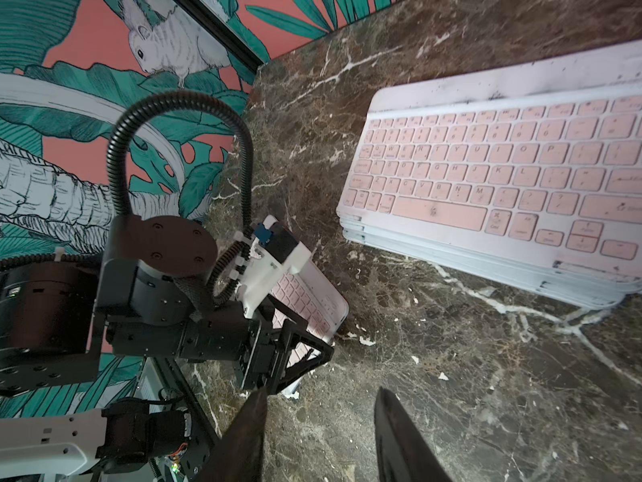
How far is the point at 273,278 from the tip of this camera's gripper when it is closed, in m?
0.177

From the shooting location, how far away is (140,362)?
0.692m

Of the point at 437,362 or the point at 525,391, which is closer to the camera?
the point at 525,391

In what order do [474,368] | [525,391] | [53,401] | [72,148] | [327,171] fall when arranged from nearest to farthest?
[525,391] < [474,368] < [327,171] < [72,148] < [53,401]

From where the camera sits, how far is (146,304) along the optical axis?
170 millimetres

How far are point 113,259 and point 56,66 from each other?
59.0cm

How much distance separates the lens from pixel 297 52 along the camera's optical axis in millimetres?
597

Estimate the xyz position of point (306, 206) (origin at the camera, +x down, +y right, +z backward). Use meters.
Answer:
(-0.051, -0.023, -0.436)

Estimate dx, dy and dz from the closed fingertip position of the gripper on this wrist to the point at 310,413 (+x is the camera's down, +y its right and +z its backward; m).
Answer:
(0.144, -0.012, -0.232)

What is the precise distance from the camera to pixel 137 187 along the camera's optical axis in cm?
61.9

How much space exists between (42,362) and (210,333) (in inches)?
4.15

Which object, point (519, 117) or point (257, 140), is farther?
point (257, 140)

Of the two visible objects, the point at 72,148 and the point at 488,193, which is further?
the point at 72,148

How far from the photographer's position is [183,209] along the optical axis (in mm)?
695

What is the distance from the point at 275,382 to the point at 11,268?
0.689 ft

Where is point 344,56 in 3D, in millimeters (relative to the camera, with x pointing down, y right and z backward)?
(-300, 41, -480)

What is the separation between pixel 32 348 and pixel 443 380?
0.304 meters

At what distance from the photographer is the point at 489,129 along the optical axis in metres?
0.234

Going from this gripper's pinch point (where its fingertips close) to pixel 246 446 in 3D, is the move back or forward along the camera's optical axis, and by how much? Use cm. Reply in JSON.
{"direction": "back", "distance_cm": 2.7}

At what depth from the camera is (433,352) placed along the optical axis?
0.257 m

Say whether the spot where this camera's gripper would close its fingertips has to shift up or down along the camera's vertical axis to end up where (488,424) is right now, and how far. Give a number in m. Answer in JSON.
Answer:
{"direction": "down", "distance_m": 0.085}

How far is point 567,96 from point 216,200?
63.3 centimetres

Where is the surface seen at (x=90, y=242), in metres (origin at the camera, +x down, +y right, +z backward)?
(0.004, -0.499, -0.575)

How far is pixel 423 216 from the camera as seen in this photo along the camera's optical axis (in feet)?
0.830

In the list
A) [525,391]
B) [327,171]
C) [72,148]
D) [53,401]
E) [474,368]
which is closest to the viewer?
[525,391]

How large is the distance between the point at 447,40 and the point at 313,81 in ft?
0.825

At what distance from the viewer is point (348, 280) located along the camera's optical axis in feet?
1.132
